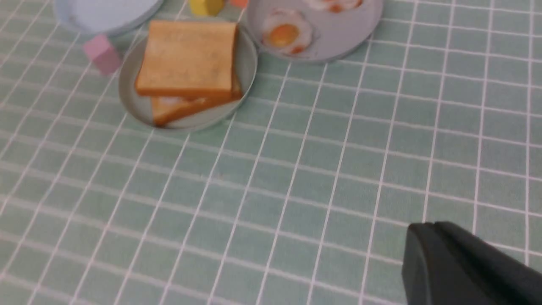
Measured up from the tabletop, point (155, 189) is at 0 cm.
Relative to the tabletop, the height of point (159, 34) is 5 cm.
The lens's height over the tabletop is 40 cm.
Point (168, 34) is 5 cm above the tabletop.
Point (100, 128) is 0 cm above the tabletop.
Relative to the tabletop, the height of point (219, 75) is 4 cm.
